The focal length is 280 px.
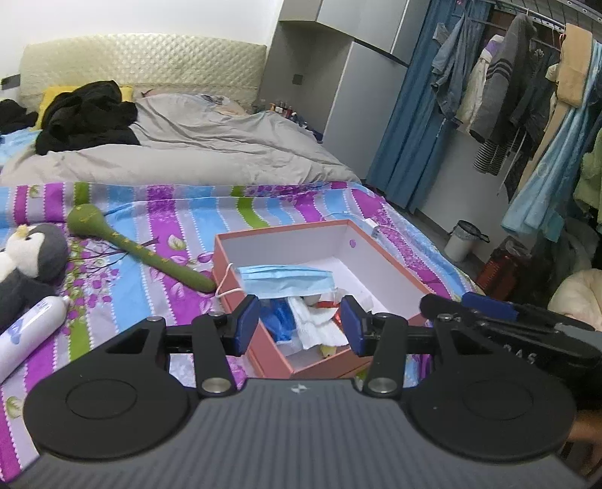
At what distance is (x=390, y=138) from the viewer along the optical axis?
2434mm

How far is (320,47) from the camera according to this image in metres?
1.887

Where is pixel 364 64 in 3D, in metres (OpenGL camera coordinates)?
(0.490, 1.318, -1.825)

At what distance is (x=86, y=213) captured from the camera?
0.545 m

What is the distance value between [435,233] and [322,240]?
78.69 inches

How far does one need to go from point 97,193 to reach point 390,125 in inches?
95.21

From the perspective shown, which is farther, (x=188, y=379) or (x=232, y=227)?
(x=232, y=227)

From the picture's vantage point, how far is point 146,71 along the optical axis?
1418 millimetres

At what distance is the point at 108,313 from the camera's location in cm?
41.6

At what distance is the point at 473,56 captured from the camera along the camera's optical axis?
1169 mm

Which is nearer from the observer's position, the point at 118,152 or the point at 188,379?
the point at 188,379

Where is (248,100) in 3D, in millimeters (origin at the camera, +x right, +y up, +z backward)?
(-402, 1042, -1960)

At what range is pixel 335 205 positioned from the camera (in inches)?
37.69

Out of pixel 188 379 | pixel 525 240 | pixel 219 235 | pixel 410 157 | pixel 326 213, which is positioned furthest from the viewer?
pixel 410 157

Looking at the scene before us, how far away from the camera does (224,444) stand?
0.133 feet

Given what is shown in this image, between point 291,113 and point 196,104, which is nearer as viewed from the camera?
point 196,104

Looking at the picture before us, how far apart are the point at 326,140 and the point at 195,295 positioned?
1.864 metres

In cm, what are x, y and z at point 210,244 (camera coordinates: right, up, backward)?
(-21.8, -1.9, -65.5)

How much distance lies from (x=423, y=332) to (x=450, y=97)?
159.9cm

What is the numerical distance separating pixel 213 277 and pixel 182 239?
0.509ft

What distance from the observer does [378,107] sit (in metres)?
2.196

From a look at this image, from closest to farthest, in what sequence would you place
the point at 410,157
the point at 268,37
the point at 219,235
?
the point at 219,235, the point at 268,37, the point at 410,157

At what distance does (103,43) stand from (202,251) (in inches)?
66.83
